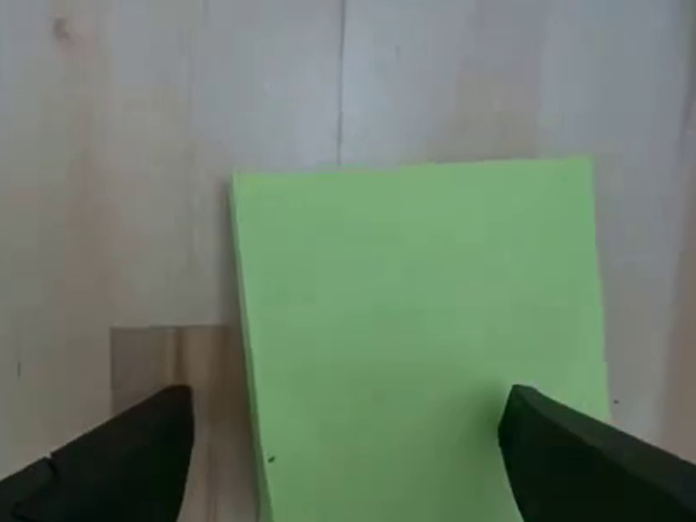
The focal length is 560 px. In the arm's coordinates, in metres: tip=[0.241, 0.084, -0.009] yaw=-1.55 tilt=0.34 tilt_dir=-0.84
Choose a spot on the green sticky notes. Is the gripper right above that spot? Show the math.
Green sticky notes: pixel (420, 368)
Spot straight below the gripper: (351, 409)
Gap right in the image ≈ 0.012 m
Gap up in the image ≈ 0.009 m
Image right, in the arm's axes = (cos(yaw), sin(yaw)) = (cos(-1.55), sin(-1.55)) = (0.021, -1.000)
Image up, in the arm's axes = (-sin(yaw), cos(yaw)) = (1.000, 0.021)
Move = gap right · image right + gap up · image up = 0.012 · (0.021, -1.000) + 0.009 · (1.000, 0.021) = (0.009, -0.012) m
Target = tip + move = (0.241, 0.084) + (0.009, -0.012) = (0.250, 0.072) m
Distance to move = √(0.009² + (-0.012)²) = 0.015 m
Lined up (within 0.02 m)? 0.015 < 0.02, so yes
